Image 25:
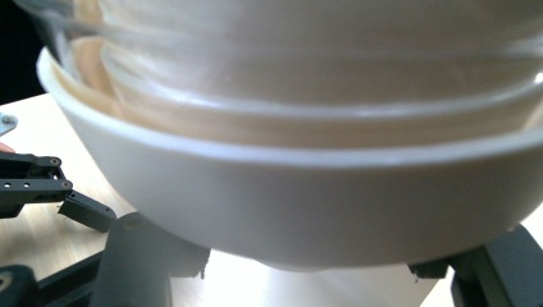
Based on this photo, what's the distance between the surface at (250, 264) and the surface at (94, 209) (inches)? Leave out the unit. 5.2
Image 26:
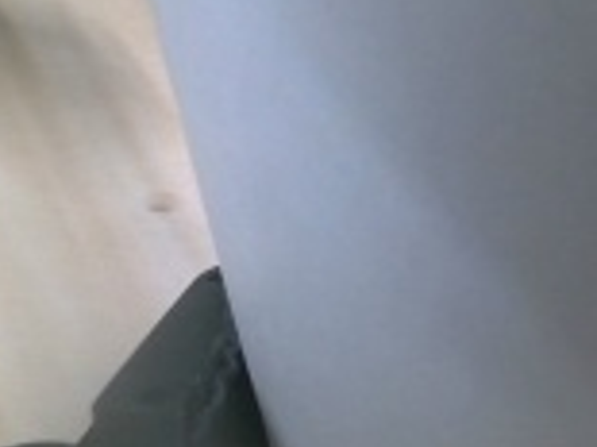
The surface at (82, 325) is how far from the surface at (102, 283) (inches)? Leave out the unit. 0.4
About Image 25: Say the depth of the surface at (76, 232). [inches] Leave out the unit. 9.3
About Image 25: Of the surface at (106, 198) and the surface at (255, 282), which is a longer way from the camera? surface at (106, 198)
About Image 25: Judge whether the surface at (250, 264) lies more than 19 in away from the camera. No.
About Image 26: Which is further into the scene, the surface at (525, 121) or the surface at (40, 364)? surface at (40, 364)
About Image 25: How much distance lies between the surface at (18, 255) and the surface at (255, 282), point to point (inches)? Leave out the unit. 7.5
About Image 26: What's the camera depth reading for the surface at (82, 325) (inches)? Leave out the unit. 6.6
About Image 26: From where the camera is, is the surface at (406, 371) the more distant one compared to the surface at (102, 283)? No.
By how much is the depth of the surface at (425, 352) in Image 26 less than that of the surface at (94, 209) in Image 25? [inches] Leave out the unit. 6.6
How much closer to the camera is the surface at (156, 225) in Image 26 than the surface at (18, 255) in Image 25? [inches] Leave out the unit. 1.3
